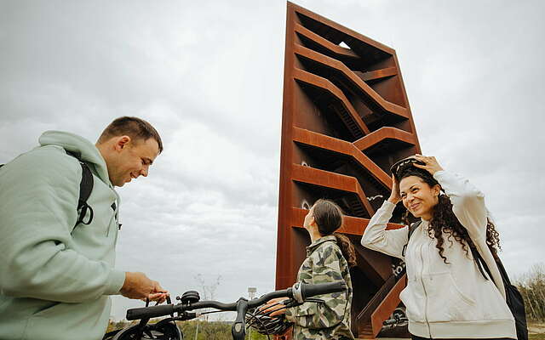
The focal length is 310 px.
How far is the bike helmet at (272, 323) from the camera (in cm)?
225.2
